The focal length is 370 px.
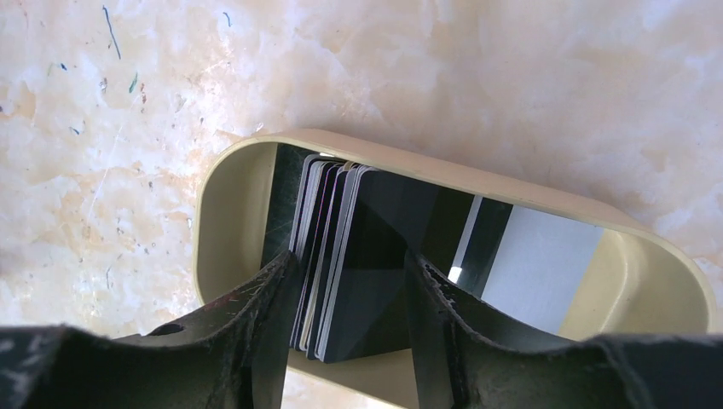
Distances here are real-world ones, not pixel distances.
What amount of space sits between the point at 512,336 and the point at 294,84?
5.63 inches

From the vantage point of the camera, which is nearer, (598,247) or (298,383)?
(598,247)

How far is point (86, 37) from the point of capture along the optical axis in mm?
188

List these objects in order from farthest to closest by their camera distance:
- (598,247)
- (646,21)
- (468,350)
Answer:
(598,247), (646,21), (468,350)

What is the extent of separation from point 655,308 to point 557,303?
0.036 metres

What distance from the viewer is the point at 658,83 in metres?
0.137

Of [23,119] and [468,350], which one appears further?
[23,119]

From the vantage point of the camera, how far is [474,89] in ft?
0.501

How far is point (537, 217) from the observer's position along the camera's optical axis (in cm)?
16.1

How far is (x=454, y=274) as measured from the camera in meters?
0.167

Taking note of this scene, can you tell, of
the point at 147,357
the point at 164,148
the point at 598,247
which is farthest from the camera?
the point at 164,148

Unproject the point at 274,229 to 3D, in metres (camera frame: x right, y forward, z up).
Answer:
(-0.042, 0.176, -0.011)

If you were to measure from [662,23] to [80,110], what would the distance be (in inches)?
10.79

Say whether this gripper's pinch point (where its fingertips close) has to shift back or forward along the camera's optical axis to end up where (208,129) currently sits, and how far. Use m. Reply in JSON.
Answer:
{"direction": "forward", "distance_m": 0.038}

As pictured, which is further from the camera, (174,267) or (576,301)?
(174,267)

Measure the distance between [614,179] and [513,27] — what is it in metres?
0.074

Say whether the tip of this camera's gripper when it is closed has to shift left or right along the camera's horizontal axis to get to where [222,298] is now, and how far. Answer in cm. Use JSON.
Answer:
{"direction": "left", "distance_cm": 3.2}

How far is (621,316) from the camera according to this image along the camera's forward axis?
0.164m

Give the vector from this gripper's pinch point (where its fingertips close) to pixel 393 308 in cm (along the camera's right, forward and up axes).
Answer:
(1.7, 0.8, -2.3)

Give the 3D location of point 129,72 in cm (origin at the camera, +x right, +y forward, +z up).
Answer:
(-12.0, 18.8, 6.9)

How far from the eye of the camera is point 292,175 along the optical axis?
165 mm

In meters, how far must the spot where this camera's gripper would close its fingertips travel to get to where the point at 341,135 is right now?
0.056

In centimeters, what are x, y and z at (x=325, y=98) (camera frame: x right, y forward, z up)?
(-1.7, 16.8, 5.0)

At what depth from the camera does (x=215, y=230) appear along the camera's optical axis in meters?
0.160

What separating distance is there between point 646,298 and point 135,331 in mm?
290

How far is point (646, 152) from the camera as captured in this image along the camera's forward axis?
0.144 meters

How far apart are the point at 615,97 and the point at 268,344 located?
153 mm
